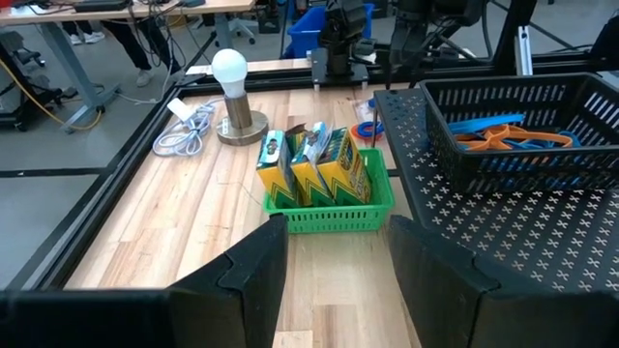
Query: So how far away from us is the green bin at column 329, row 197 in this picture? No need to be exact.
Result: 38 centimetres
